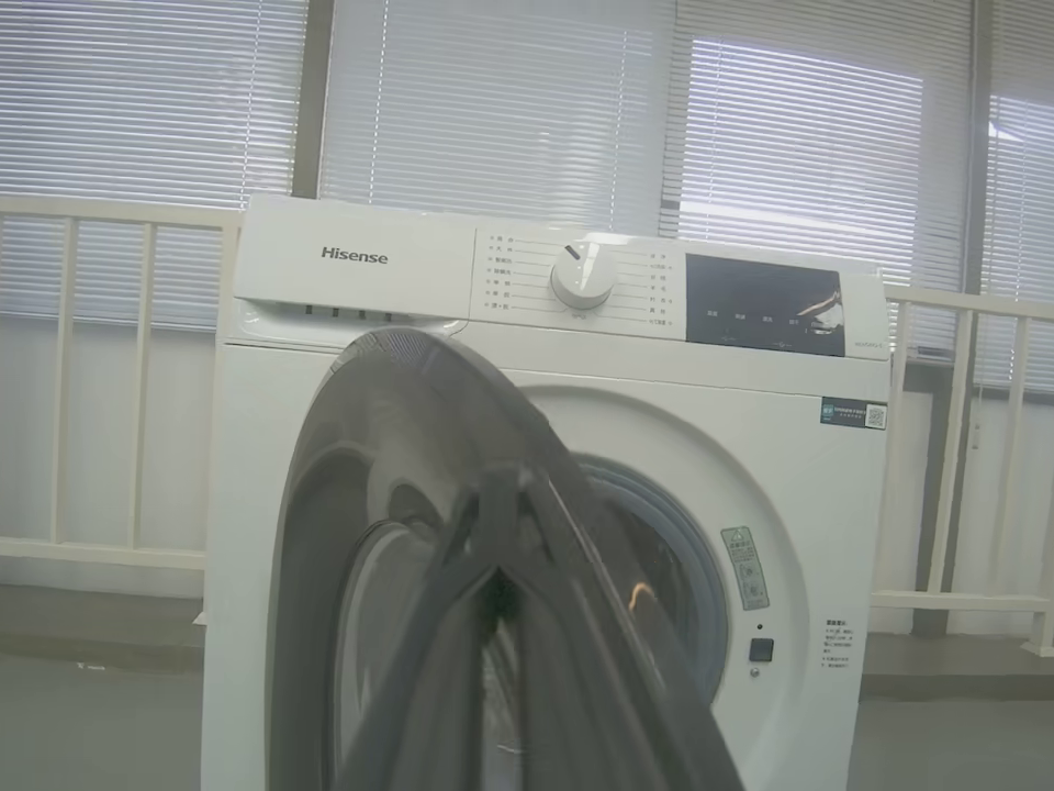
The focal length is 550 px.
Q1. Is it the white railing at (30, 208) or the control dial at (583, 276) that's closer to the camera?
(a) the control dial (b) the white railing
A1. (a) the control dial

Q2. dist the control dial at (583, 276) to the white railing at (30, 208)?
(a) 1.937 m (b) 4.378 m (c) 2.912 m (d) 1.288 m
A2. (d) 1.288 m

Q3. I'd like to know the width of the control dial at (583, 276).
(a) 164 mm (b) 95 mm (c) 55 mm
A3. (c) 55 mm

